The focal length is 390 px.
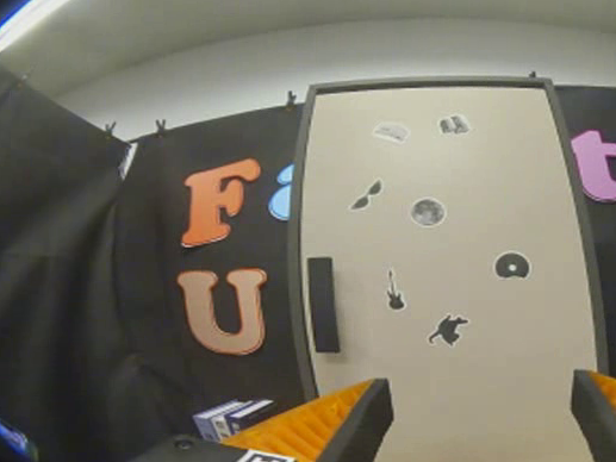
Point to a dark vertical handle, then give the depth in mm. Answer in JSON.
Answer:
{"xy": [321, 305], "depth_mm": 414}

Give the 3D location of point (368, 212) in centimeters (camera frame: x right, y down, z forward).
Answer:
(6.9, -2.4, 44.2)

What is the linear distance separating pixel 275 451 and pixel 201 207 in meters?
1.219

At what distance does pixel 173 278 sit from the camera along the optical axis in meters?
1.216

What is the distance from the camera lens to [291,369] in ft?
3.215

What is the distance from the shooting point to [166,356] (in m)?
1.138

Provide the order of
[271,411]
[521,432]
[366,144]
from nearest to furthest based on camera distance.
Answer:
[521,432]
[366,144]
[271,411]

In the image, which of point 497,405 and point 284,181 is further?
point 284,181

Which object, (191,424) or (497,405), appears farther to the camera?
(191,424)

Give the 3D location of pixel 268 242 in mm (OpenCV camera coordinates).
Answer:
(-115, 35, 1119)

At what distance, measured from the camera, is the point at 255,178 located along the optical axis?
1.222m

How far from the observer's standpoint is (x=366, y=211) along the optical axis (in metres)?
0.443

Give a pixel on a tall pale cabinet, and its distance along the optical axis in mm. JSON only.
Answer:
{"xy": [452, 281], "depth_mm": 393}

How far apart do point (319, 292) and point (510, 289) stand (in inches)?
8.16

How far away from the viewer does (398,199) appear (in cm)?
43.7

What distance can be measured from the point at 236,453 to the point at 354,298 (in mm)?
339

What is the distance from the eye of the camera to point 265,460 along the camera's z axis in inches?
3.34

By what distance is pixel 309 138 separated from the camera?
0.492 m

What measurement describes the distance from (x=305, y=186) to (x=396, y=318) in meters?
0.206
